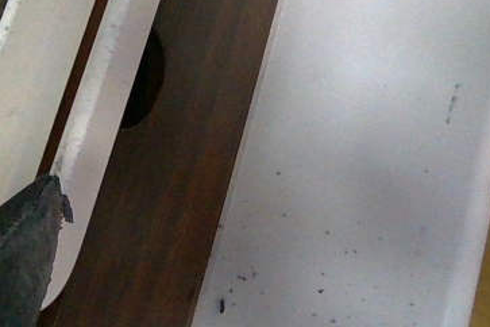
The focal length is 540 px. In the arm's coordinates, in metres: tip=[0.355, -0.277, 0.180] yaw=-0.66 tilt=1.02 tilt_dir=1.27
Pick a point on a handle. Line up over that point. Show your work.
Handle: pixel (50, 35)
Spot straight below the gripper: (430, 274)
Gap right in the picture ≈ -0.069 m
Gap up in the picture ≈ 0.051 m
Picture right, in the arm's axes = (cos(yaw), sin(yaw)) = (cos(-0.66), sin(-0.66)) = (0.790, -0.613)
Picture up, in the arm's axes = (-sin(yaw), cos(yaw)) = (0.613, 0.790)
Move = gap right * picture right + gap up * picture up = -0.069 * (0.790, -0.613) + 0.051 * (0.613, 0.790) = (-0.023, 0.083) m
New position = tip + move = (0.355, -0.277) + (-0.023, 0.083) = (0.332, -0.194) m
Length of the move = sqrt((-0.023)^2 + 0.083^2) = 0.086 m
Lined up before the move (within 0.02 m)? 0.086 >= 0.02, so no
